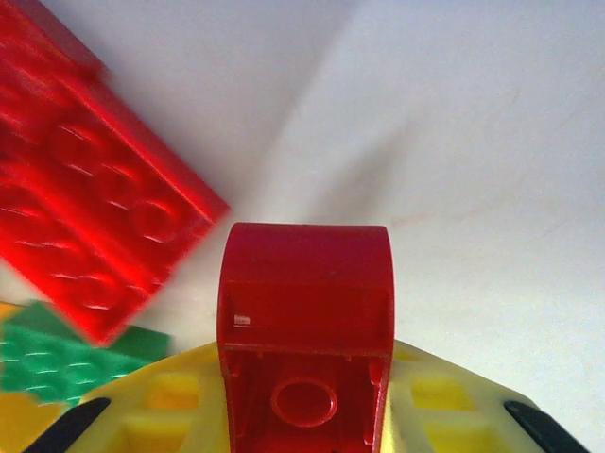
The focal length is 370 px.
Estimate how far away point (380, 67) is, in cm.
11.9
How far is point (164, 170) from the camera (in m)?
0.116
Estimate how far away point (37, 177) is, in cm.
11.9
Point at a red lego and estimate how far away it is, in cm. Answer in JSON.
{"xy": [305, 327], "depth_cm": 6.6}
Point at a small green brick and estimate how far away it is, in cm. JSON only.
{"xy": [47, 360], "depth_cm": 14.2}
